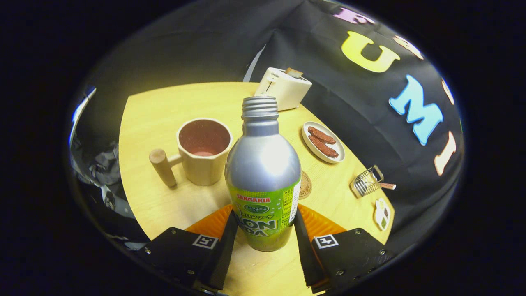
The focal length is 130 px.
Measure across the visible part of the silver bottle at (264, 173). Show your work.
Physical size ≈ 5.6 cm
Edge pixels: (224, 172), (300, 175)
Size in the image = √((300 − 224)² + (175 − 172)²) = 76 px
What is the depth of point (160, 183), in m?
0.202
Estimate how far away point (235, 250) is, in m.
0.173
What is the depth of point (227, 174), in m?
0.097
